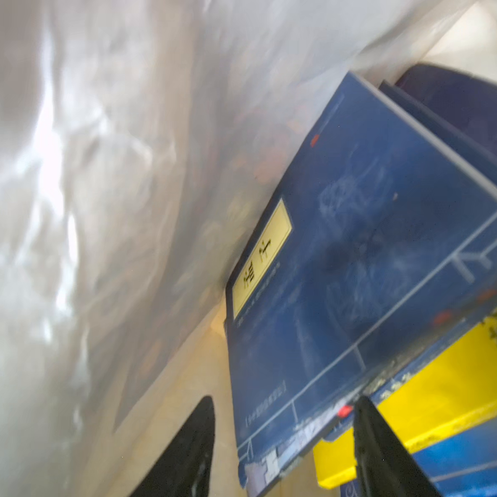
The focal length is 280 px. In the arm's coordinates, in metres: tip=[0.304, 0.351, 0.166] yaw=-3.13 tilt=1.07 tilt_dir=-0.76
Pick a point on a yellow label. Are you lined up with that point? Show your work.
Yellow label: at (263, 258)
Going straight down, the gripper lands at: (344, 394)
Error right in the picture ≈ -0.077 m
Error up in the picture ≈ 0.062 m
Picture right, in the arm's axes = (cos(yaw), sin(yaw)) = (cos(-3.13), sin(-3.13)) = (-1.000, -0.012)
Picture up, in the arm's axes = (-sin(yaw), cos(yaw)) = (0.012, -1.000)
Move = error right × picture right + error up × picture up = -0.077 × (-1.000, -0.012) + 0.062 × (0.012, -1.000) = (0.078, -0.061) m
New position = tip + move = (0.304, 0.351) + (0.078, -0.061) = (0.382, 0.290) m
Distance to move = √(0.078² + (-0.061)²) = 0.099 m
Lined up (within 0.02 m)? 0.099 ≥ 0.02, so no
